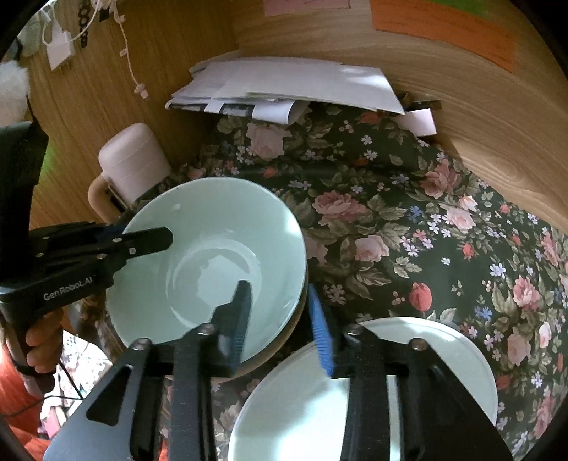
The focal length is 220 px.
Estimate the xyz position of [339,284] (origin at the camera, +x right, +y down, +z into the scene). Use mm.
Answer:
(55, 44, 188)

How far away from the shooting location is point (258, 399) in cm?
11.0

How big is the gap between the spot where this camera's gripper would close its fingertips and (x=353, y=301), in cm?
8.0

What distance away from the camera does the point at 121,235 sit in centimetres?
12.6

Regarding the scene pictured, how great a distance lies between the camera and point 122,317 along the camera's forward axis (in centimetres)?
12.2

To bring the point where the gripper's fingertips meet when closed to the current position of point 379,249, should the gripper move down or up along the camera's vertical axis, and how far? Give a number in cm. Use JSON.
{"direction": "up", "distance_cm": 2.3}

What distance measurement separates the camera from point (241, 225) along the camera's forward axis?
7.15 inches

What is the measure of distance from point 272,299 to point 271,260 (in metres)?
0.031

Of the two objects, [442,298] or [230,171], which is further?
[230,171]

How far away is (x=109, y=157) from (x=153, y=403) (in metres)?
0.259

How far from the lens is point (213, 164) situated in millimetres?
317

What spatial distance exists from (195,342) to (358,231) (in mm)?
195

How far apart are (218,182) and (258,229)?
0.051 m

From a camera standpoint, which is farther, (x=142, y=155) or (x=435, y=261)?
(x=142, y=155)

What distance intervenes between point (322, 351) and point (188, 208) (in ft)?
0.506

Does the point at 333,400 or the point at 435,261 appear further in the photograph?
the point at 435,261

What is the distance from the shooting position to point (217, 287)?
6.82 inches

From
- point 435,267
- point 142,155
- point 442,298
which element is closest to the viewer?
point 442,298

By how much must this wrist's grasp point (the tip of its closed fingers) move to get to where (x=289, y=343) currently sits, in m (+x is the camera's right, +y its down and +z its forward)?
(0.008, 0.049, 0.030)

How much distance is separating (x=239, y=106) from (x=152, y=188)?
0.146 m

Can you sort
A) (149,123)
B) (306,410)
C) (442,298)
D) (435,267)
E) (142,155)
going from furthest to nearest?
(149,123)
(142,155)
(435,267)
(442,298)
(306,410)

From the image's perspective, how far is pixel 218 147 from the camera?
0.297m

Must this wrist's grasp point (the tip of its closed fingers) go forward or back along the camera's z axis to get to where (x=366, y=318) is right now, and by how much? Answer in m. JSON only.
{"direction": "forward", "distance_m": 0.031}

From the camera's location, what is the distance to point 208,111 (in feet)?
0.697

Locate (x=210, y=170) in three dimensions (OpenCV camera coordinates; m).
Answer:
(-0.104, -0.100, 0.315)

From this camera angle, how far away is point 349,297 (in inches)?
7.01

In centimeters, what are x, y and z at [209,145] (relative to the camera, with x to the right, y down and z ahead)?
(-10.3, -13.3, 29.7)
